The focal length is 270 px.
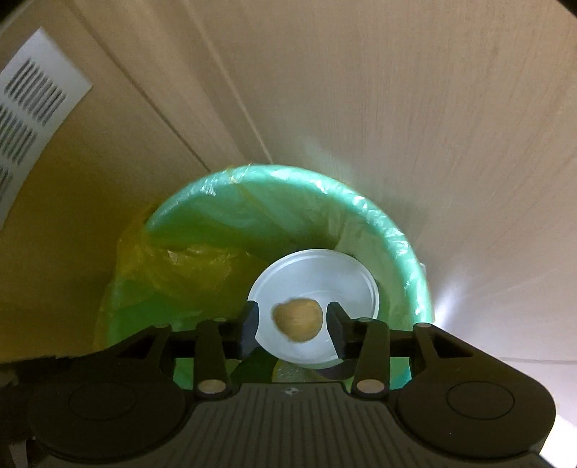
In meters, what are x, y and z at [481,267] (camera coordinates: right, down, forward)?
(0.139, 0.016, 0.164)

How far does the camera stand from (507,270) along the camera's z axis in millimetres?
149

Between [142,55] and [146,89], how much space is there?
0.04 metres

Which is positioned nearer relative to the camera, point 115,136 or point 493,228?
point 493,228

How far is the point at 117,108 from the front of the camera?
0.591ft

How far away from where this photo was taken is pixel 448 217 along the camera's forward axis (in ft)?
0.51

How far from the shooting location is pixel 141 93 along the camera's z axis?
190 millimetres

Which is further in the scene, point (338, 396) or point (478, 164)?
point (478, 164)

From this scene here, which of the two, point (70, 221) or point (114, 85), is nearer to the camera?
point (114, 85)

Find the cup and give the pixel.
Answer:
(314, 299)

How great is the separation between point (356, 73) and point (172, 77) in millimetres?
149

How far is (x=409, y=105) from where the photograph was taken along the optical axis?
112mm

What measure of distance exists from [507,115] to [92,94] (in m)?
0.28

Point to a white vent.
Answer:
(32, 108)

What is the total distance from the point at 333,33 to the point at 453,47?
5.8cm

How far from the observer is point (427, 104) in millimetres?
105

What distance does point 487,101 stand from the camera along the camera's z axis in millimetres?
81

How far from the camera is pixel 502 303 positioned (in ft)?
0.57

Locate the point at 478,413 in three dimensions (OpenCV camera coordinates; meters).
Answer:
(0.041, 0.037, 0.040)
